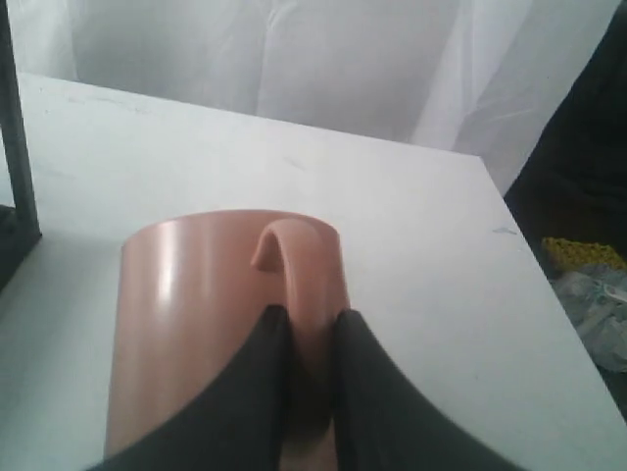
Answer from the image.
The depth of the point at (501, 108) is 27.4 in.
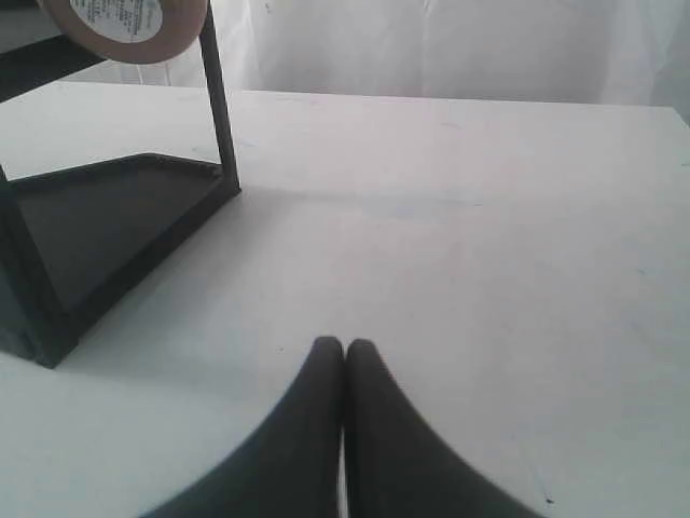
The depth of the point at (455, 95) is 30.8 in.
